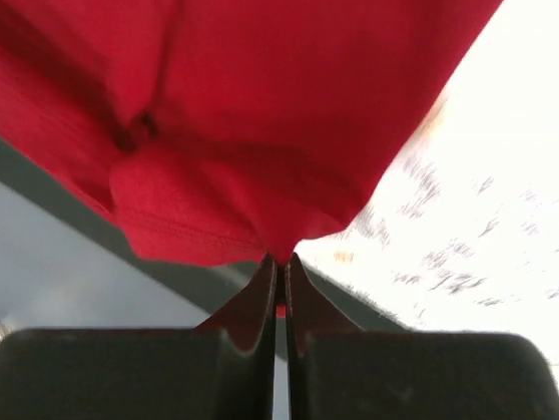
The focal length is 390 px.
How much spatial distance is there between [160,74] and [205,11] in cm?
3.7

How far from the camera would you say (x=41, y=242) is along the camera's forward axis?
1.201 feet

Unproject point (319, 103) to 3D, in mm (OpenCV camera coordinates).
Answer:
(17, -44, 164)

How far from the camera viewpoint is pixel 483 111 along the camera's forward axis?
15.0cm

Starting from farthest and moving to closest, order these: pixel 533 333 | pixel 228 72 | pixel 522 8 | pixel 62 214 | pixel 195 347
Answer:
pixel 62 214 > pixel 533 333 > pixel 228 72 > pixel 522 8 > pixel 195 347

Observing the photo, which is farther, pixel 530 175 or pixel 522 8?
pixel 530 175

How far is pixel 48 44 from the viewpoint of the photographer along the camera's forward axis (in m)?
0.186

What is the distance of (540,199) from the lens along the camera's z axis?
162 millimetres

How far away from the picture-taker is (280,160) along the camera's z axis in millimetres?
177

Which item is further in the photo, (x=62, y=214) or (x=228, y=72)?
(x=62, y=214)

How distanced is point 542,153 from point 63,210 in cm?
32.2

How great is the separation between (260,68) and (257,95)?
1.2 centimetres

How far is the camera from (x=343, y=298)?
25.2cm

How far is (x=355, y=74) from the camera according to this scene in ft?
0.503

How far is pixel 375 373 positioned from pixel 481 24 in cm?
13.8

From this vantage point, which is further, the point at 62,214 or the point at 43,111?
the point at 62,214

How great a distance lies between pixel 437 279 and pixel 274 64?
14.0 cm

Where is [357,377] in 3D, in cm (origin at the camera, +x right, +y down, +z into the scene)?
(0.6, 1.3, 3.1)

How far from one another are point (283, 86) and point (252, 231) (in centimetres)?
6.2

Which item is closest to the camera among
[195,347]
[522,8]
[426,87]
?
[195,347]

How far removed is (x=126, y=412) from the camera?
0.099 ft

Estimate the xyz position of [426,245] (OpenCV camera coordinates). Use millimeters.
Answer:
(75, 18, 200)

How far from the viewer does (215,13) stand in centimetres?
15.7
